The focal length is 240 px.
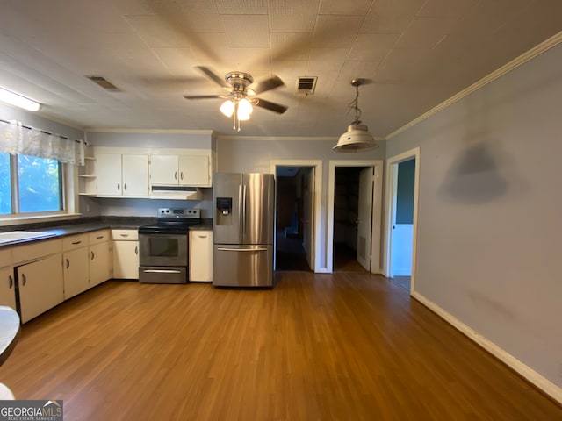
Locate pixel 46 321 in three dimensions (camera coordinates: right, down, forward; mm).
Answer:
(-2447, 1157, 2453)

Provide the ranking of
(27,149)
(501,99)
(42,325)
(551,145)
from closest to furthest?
(551,145) → (501,99) → (42,325) → (27,149)

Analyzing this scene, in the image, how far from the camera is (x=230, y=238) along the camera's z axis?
3.42 metres

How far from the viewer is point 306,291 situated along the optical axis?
11.1 ft

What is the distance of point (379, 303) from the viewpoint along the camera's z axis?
3.01 m

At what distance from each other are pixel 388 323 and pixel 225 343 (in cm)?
172

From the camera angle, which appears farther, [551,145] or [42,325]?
[42,325]

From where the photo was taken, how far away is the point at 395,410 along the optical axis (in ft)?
4.90

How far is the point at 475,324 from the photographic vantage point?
2219 millimetres

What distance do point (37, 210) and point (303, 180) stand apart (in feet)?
18.0

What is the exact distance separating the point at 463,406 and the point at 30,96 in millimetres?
4827

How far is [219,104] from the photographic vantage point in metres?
2.73

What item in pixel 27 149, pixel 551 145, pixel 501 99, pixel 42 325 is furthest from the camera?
pixel 27 149

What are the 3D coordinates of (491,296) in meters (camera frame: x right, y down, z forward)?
(1.84, 0.75, 2.06)

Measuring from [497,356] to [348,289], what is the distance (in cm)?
169

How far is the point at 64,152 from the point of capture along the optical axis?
3.39m

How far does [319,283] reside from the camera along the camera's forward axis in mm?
3697

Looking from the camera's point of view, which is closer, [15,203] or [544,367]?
[544,367]

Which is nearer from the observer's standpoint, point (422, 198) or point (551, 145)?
point (551, 145)

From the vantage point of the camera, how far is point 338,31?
155cm

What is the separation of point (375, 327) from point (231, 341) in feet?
4.83

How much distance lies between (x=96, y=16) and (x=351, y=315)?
11.0 ft

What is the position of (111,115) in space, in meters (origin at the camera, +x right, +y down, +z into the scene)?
(-2.28, -1.28, 3.17)
